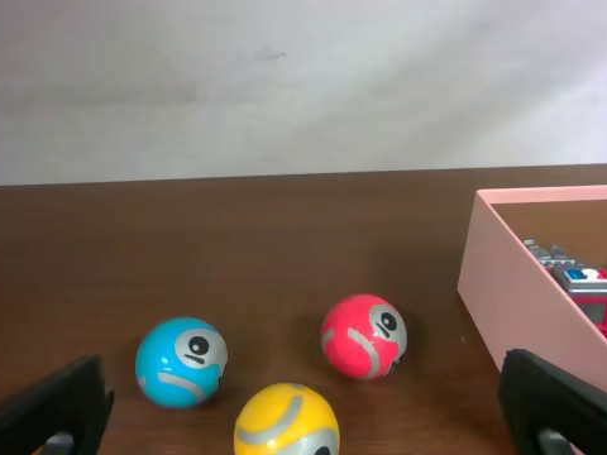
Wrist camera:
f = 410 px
Prompt: The surface at (505, 249) is how far from the camera? Tell me briefly.
Response: About 11.1 inches.

Prompt: What is the distance between the camera and the surface at (386, 391)? Tell me briefly.
Response: 11.4 inches, roughly.

Prompt: Report the point-to-point distance between the surface at (522, 133) and the surface at (386, 391). Tell me briefly.
Response: 18.6 inches or so.

Prompt: How long would a straight line from the surface at (239, 54) to the surface at (254, 185) be? Tell me briefly.
Response: Around 6.9 inches.

Prompt: Where along the depth axis is the surface at (239, 54), counting from the camera? Tell me briefly.
Response: It's 21.3 inches away.

Prompt: Is the surface at (254, 185) or the surface at (213, 272) the nearer one? Tell me briefly.
Response: The surface at (213, 272) is nearer.

Prompt: Along the camera's optical axis, how much farther is the surface at (522, 133) than the surface at (420, 290)? Tell me briefly.
Response: Estimated 8.2 inches.

